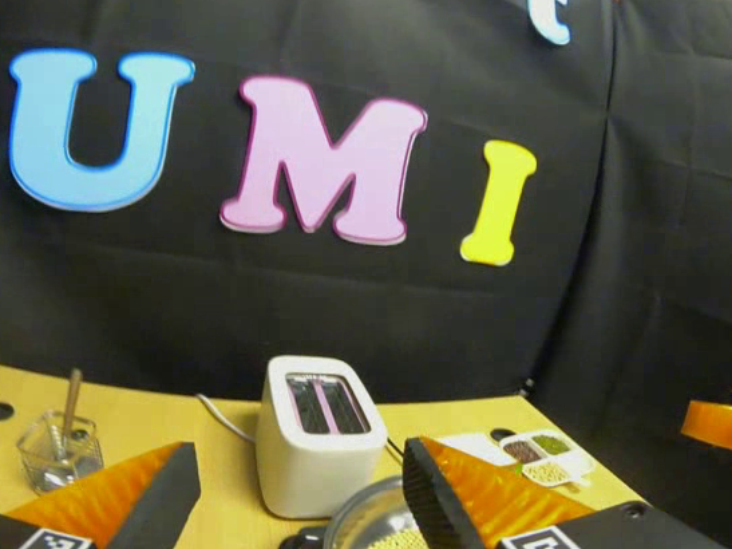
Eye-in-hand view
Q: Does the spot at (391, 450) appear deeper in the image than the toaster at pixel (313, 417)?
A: yes
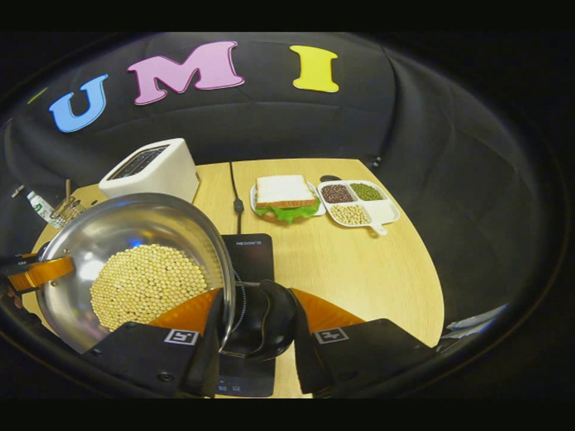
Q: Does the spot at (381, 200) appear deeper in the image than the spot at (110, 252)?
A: yes
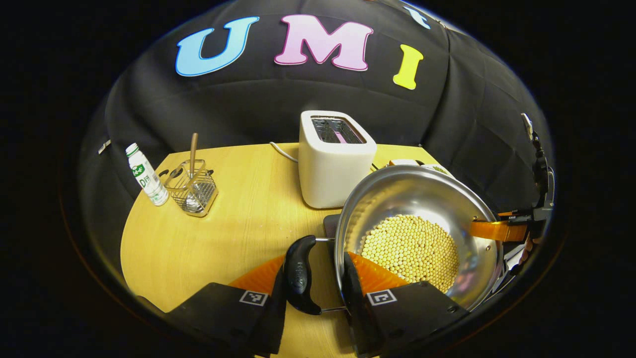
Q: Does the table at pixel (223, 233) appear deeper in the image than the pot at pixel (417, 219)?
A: yes
